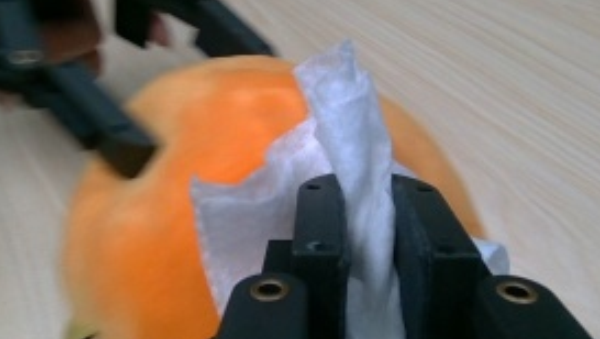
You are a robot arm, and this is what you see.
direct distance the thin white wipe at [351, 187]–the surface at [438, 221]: 2 cm
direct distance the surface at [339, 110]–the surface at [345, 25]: 23 cm
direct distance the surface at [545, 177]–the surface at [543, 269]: 5 cm
